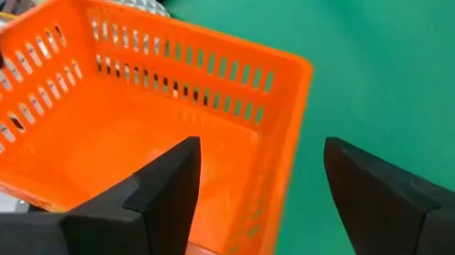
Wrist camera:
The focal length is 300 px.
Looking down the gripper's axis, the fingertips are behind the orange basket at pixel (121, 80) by 103mm.
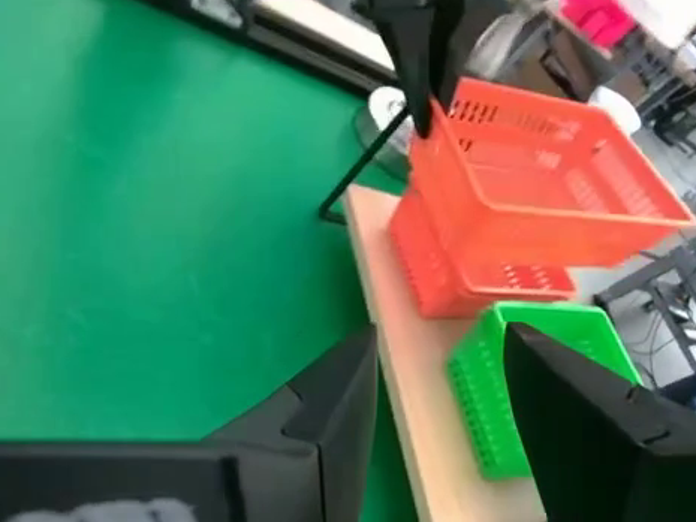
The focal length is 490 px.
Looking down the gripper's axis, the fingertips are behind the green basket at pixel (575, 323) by 248mm.
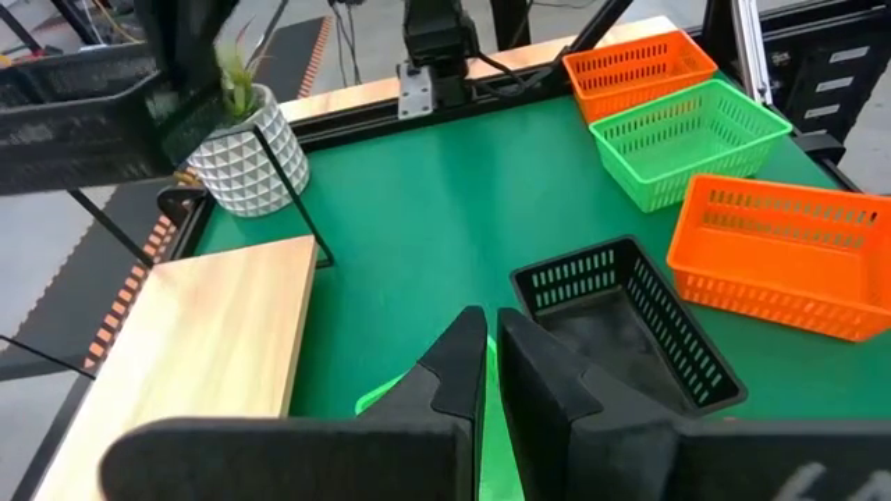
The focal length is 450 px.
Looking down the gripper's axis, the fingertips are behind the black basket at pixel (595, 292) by 280mm.
